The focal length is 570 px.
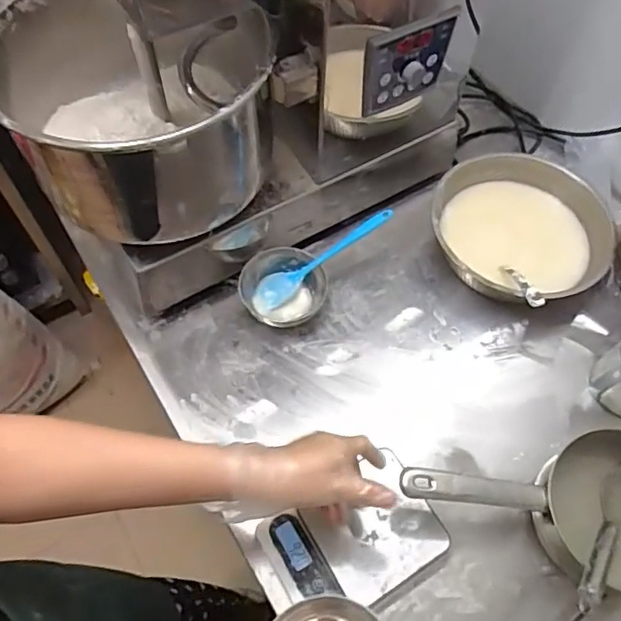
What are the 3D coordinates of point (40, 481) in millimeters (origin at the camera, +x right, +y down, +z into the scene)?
(-195, 123, 422)

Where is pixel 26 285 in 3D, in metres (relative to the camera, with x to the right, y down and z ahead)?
(-0.770, -0.072, 1.575)

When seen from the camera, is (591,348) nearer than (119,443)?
No

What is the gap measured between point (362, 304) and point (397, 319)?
51 millimetres

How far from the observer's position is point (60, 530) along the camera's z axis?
107.4cm

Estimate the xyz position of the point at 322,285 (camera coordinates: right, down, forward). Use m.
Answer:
(0.018, -0.035, 0.765)

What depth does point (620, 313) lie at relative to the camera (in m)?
0.746

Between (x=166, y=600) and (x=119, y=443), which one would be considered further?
(x=166, y=600)

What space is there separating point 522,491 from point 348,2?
751 millimetres

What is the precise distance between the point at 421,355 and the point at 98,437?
432 mm

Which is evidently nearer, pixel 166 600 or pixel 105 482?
pixel 105 482

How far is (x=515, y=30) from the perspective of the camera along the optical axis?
2.878ft

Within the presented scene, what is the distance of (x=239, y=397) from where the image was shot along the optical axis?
0.707 metres

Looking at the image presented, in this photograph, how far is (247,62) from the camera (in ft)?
2.344

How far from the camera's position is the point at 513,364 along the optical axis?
29.07 inches

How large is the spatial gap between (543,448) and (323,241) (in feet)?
1.298

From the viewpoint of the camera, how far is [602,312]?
74.6 cm

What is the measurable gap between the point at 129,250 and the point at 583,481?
22.18 inches

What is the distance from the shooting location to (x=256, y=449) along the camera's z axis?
0.472m

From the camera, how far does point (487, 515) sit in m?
0.666

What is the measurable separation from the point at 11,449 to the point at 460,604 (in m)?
0.458
